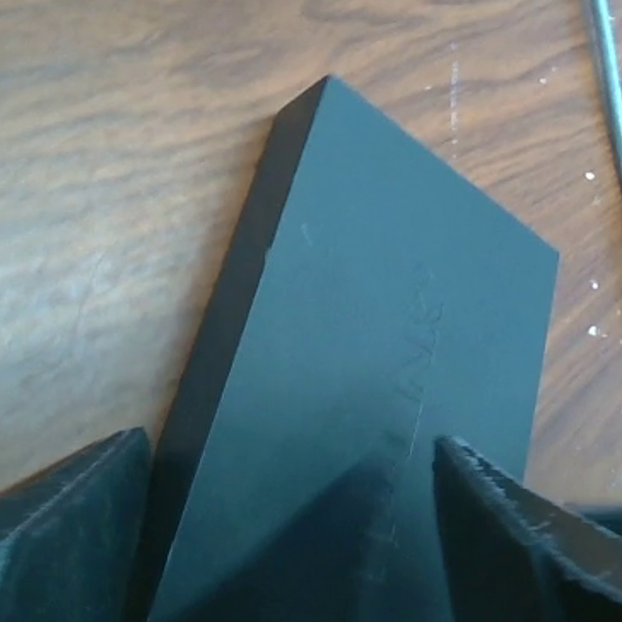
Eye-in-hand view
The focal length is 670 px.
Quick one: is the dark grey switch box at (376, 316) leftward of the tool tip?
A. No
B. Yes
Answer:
A
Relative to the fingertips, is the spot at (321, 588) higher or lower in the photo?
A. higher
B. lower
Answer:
B
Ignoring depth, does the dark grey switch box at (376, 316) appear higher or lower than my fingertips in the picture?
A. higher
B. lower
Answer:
A
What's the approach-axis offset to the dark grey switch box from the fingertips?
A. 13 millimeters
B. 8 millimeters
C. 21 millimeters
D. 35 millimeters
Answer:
D
